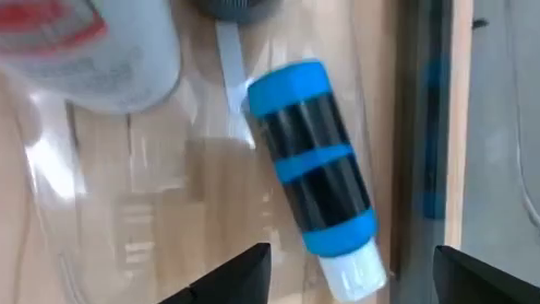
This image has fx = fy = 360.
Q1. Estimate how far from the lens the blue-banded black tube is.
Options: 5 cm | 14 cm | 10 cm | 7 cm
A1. 14 cm

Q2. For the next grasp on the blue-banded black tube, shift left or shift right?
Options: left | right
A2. left

